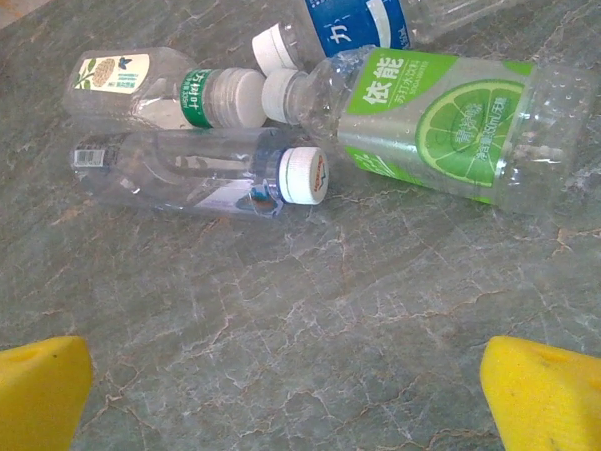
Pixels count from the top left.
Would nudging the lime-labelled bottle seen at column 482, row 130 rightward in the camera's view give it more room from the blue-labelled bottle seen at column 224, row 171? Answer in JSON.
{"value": "yes"}

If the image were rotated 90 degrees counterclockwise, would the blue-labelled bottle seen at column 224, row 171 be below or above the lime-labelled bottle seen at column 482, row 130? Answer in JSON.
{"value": "below"}

